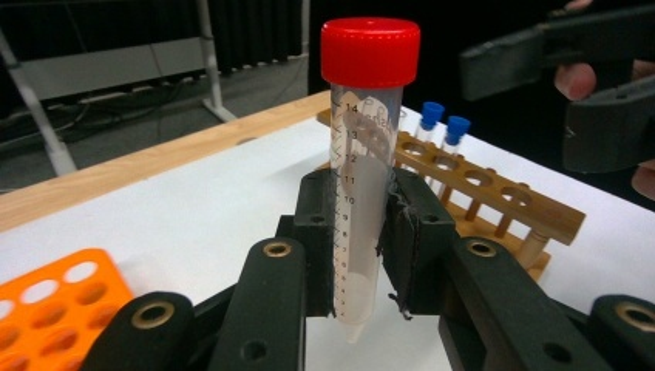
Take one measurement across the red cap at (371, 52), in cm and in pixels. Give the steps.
Actual span: about 1.8 cm
Edges: (322, 52), (417, 52)
Span in the image = 417 - 322 = 95 px
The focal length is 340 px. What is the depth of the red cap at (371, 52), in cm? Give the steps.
Distance = focal length * actual span / span in the image = 340 * 1.8 / 95 = 6.4 cm
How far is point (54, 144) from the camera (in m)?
1.392
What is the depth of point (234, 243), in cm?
31.1
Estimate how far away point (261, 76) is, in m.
2.301
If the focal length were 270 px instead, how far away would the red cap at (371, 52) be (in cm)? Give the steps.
Distance = focal length * actual span / span in the image = 270 * 1.8 / 95 = 5.1 cm
